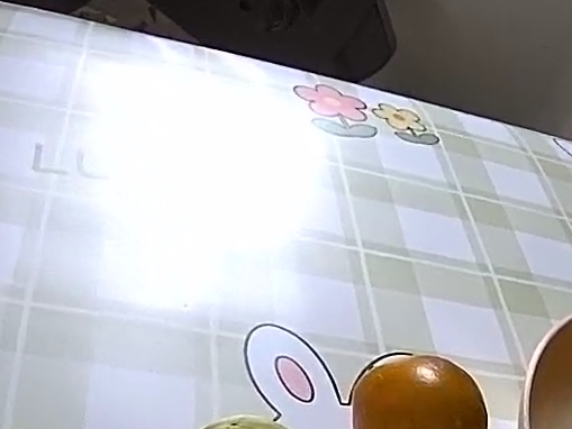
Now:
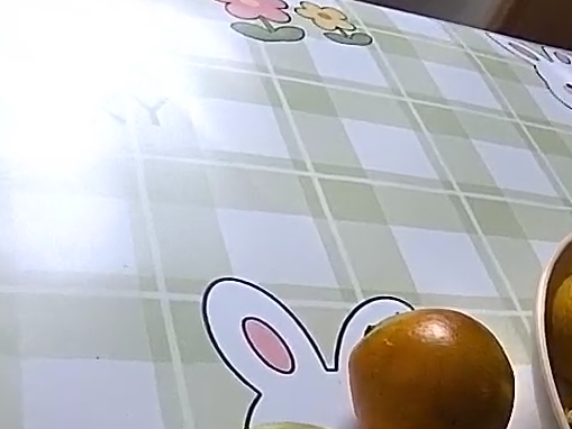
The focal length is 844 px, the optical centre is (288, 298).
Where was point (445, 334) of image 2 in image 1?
[431, 375]
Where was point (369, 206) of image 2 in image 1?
[405, 279]
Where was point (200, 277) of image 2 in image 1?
[247, 321]
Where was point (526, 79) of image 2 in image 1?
out of view
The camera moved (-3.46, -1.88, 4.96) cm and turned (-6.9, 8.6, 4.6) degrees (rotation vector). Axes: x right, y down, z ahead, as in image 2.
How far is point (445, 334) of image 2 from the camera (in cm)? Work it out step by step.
In image 1: (431, 375)
Lens distortion: small
Corrected for the turn = (431, 375) rotated by (6.9, -8.6, -4.6) degrees = (304, 266)
Parallax in x = 304 − 445 = -141 px
Pixels from centre = 304 − 288 = 16 px
Depth = (focal length × move right − pixels from centre × move ahead) / parallax = (844 × (-3.46) − 16 × 4.96) / (-141) = (-2920.24 − 79.36) / (-141) = -2999.6 / (-141) = 21.3 cm
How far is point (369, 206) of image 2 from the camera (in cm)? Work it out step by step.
In image 1: (405, 279)
Lens distortion: small
Corrected for the turn = (405, 279) rotated by (6.9, -8.6, -4.6) degrees = (272, 173)
Parallax in x = 272 − 369 = -97 px
Pixels from centre = 272 − 288 = -16 px
Depth = (focal length × move right − pixels from centre × move ahead) / parallax = (844 × (-3.46) − (-16) × 4.96) / (-97) = (-2920.24 − (-79.36)) / (-97) = -2840.88 / (-97) = 29.3 cm
